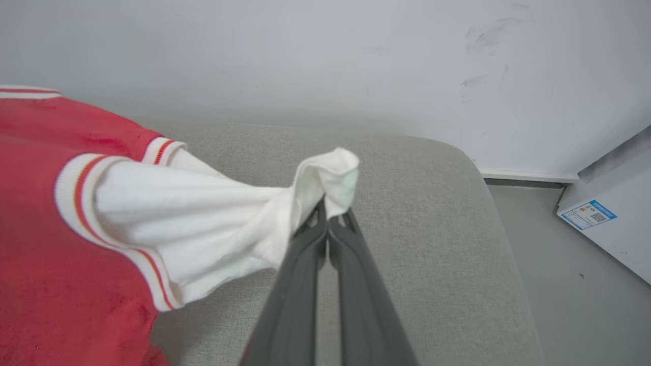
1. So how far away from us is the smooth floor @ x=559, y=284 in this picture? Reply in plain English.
Looking through the camera, the smooth floor @ x=559, y=284 is about 25.5 inches away.
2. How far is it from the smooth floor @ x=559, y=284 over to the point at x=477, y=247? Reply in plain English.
The smooth floor @ x=559, y=284 and the point at x=477, y=247 sit about 23.0 inches from each other.
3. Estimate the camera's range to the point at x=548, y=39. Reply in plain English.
From where the picture was taken, the point at x=548, y=39 is about 16.8 inches away.
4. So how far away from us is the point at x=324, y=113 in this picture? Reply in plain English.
The point at x=324, y=113 is at a depth of 22.8 inches.
